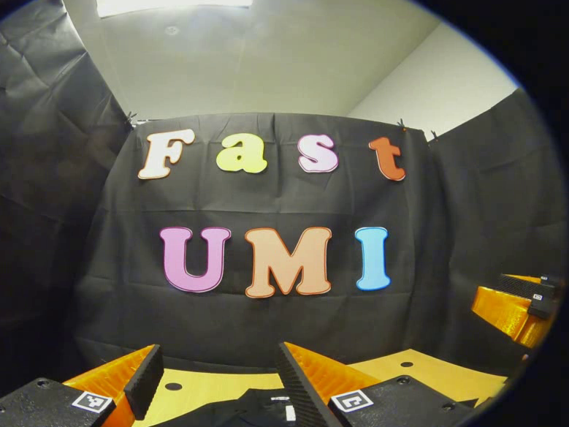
1. Compute the depth of the point at [68, 335] in camera coordinates.
A: 33.4 centimetres
B: 49.8 centimetres
C: 22.3 centimetres
D: 15.0 centimetres
B
2. What is the depth value of the point at [309, 241]?
A: 46.5 centimetres
B: 86.2 centimetres
C: 25.1 centimetres
B
3. Compare the depth of the point at [304, 202] and the point at [328, 386]. Which is farther?
A: the point at [304, 202]
B: the point at [328, 386]
A
4. How far does the point at [123, 331] lie from the point of view of this shot?
A: 34.4 centimetres
B: 64.5 centimetres
B
5. quick q: the point at [77, 198] under 40 centimetres from the cam?
A: Yes
B: No
B
6. what depth is the point at [116, 352] at
A: 11.1 centimetres
B: 19.4 centimetres
C: 33.9 centimetres
D: 59.1 centimetres
D
7. How far is the point at [304, 202] located from the point at [328, 386]?
A: 52.8 centimetres
B: 85.2 centimetres
B
